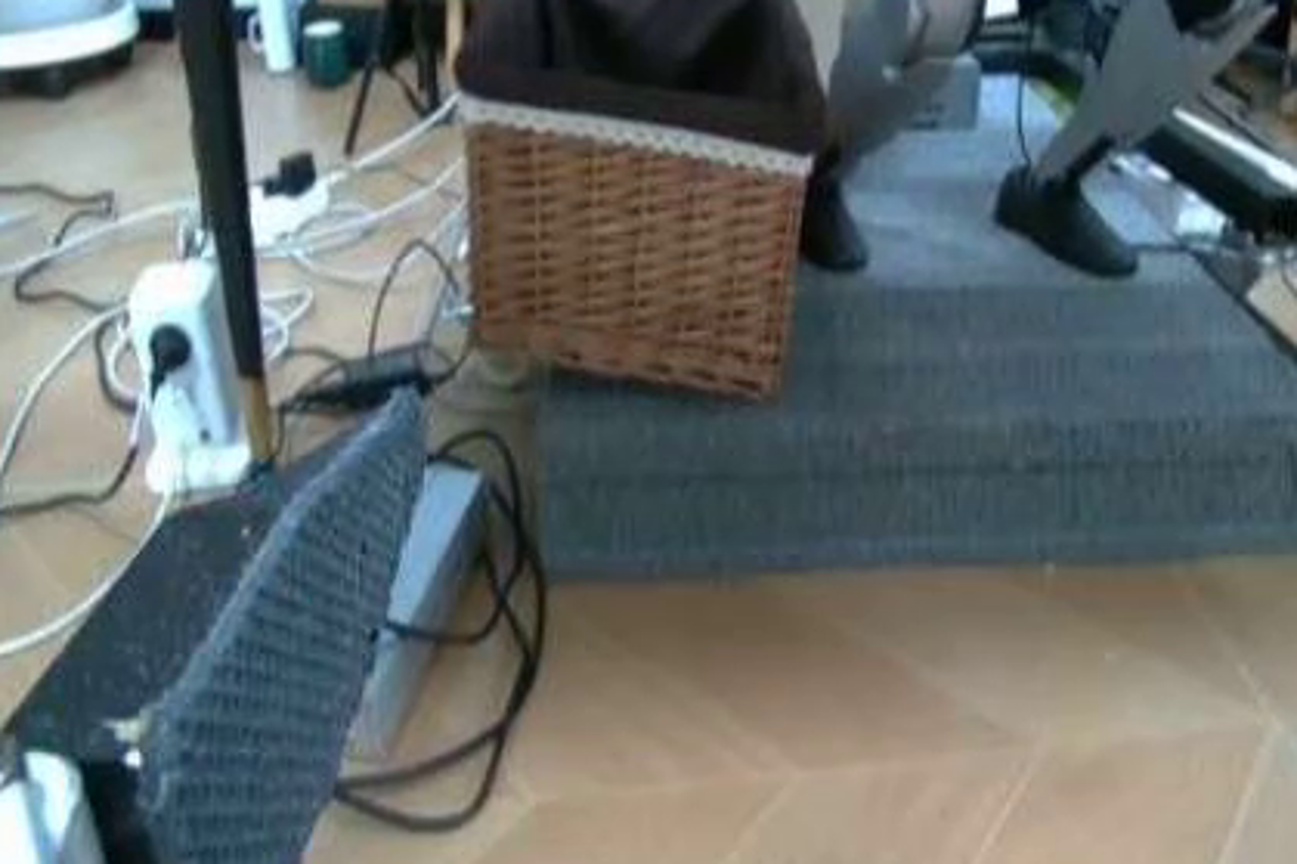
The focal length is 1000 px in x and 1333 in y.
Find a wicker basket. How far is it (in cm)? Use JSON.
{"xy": [629, 243], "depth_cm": 88.8}
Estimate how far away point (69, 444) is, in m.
1.084
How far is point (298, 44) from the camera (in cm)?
223.1
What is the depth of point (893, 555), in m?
0.953
